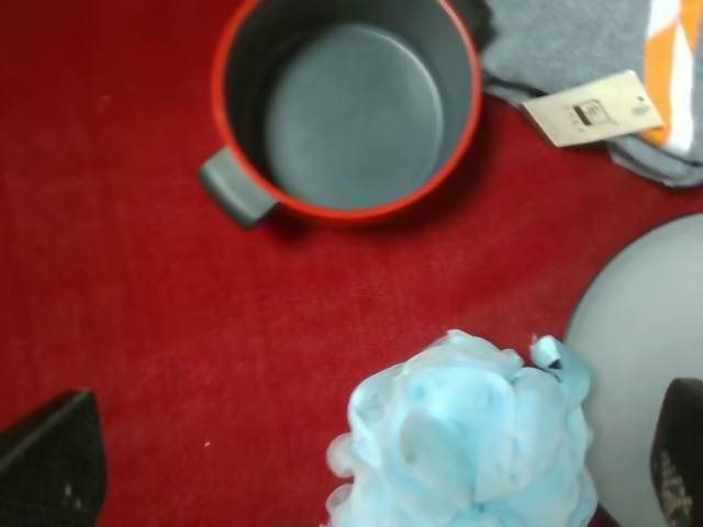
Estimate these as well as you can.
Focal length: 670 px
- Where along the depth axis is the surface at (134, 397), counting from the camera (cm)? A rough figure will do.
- The surface at (134, 397) sits about 42 centimeters away.
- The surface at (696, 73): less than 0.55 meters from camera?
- Yes
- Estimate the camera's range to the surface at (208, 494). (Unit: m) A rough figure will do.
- 0.42 meters, roughly.
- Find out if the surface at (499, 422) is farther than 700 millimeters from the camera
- No
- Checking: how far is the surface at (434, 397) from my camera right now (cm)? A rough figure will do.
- Estimated at 33 centimeters.
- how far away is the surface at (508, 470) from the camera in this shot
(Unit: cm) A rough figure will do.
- Somewhere near 32 centimeters.
